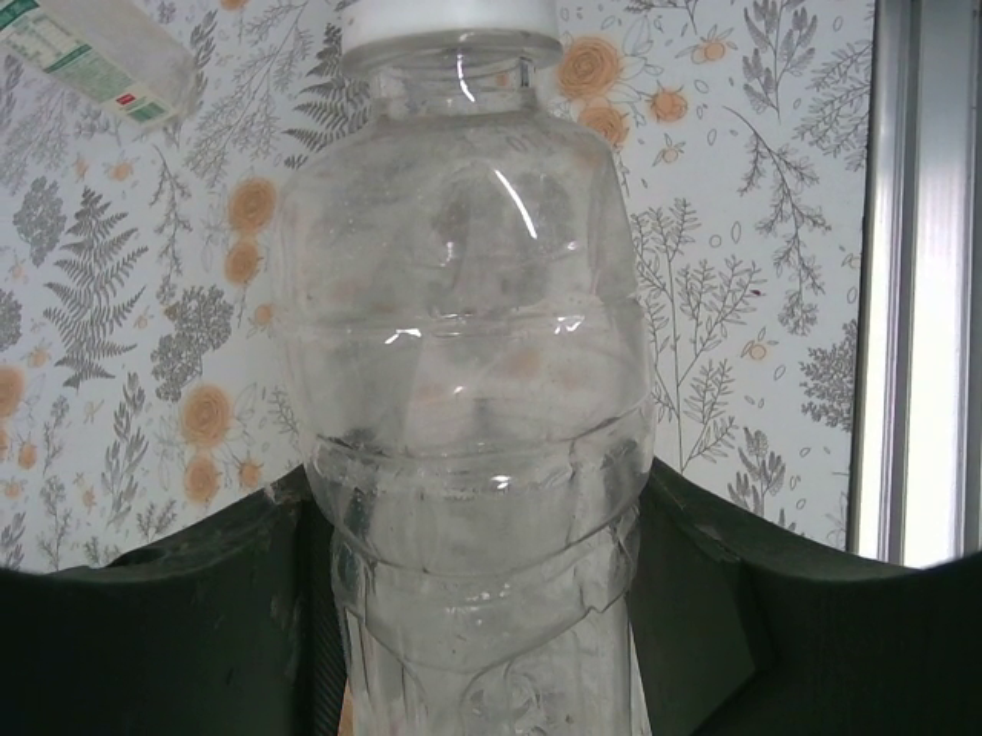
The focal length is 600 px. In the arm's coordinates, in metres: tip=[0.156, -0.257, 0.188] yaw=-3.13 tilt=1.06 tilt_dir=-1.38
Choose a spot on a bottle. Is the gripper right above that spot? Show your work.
Bottle: pixel (462, 385)
Going straight down, the gripper lands at: (490, 444)
Gap right in the image ≈ 0.021 m (measured parallel to the ground, though from here the point appears left of the landing spot)
Gap up in the image ≈ 0.005 m
Image right, in the arm's axes = (cos(yaw), sin(yaw)) = (cos(-3.13), sin(-3.13)) = (-1.000, -0.012)
Image up, in the arm's axes = (-sin(yaw), cos(yaw)) = (0.012, -1.000)
Move = gap right × image right + gap up × image up = 0.021 × (-1.000, -0.012) + 0.005 × (0.012, -1.000) = (-0.021, -0.005) m
Goal = tip + move = (0.156, -0.257) + (-0.021, -0.005) = (0.135, -0.262) m
Length of the move = √((-0.021)² + (-0.005)²) = 0.022 m
Lined up (within 0.02 m)? 0.022 ≥ 0.02, so no
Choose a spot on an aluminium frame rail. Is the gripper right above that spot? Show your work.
Aluminium frame rail: pixel (906, 276)
Going straight down, the gripper lands at: (490, 444)
Gap right in the image ≈ 0.150 m
Gap up in the image ≈ 0.086 m
Image right, in the arm's axes = (cos(yaw), sin(yaw)) = (cos(-3.13), sin(-3.13)) = (-1.000, -0.012)
Image up, in the arm's axes = (-sin(yaw), cos(yaw)) = (0.012, -1.000)
Move = gap right × image right + gap up × image up = 0.150 × (-1.000, -0.012) + 0.086 × (0.012, -1.000) = (-0.149, -0.088) m
Goal = tip + move = (0.156, -0.257) + (-0.149, -0.088) = (0.007, -0.345) m
Length of the move = √((-0.149)² + (-0.088)²) = 0.173 m
Lined up (within 0.02 m)? 0.173 ≥ 0.02, so no
